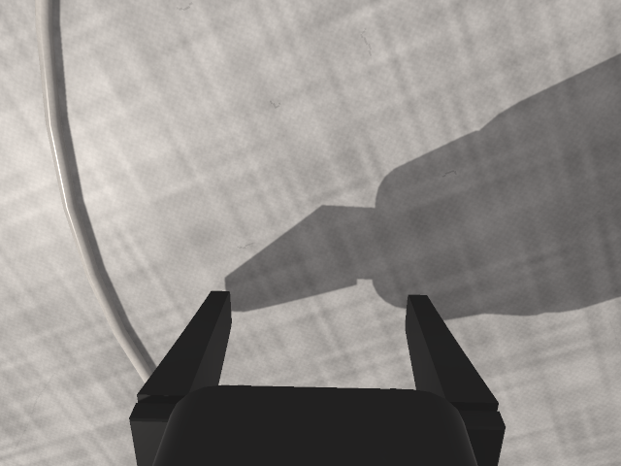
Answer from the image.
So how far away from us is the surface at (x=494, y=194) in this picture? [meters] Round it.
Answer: 0.17m
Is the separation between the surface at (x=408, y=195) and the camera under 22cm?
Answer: Yes
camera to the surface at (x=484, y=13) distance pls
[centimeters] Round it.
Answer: 15cm
